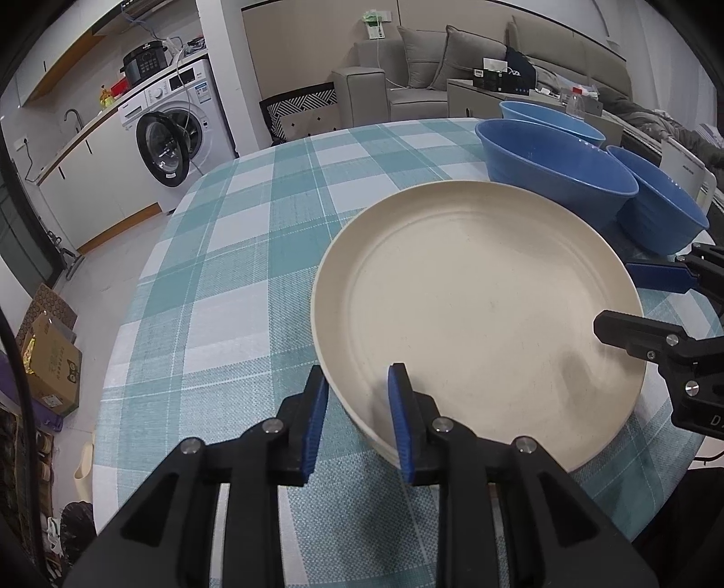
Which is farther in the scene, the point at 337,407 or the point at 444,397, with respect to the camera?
the point at 337,407

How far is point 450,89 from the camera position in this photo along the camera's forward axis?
2.794 ft

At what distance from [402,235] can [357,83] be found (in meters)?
1.198

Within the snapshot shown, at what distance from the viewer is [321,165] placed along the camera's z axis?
37.3 cm

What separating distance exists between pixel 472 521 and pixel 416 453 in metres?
0.029

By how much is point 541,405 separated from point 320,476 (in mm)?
122

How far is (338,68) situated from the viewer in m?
1.321

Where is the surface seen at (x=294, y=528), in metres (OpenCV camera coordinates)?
(-0.034, 0.118, 0.105)

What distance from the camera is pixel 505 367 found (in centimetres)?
13.2

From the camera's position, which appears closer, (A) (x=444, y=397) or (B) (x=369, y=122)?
(A) (x=444, y=397)

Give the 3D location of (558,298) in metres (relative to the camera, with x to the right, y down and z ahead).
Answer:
(0.132, -0.002, 0.150)

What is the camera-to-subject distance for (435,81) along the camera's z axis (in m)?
1.236

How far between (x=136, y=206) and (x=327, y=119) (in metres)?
1.518

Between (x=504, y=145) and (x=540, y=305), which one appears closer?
(x=540, y=305)

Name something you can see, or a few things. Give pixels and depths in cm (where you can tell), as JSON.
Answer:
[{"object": "cardboard box", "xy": [50, 362]}, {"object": "washing machine", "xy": [176, 136], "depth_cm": 93.4}, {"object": "sofa", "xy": [452, 64]}, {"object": "cream plate", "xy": [479, 312], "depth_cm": 15.5}]

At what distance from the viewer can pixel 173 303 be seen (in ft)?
0.734

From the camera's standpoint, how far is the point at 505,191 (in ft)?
0.569

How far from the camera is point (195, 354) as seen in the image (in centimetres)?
18.4
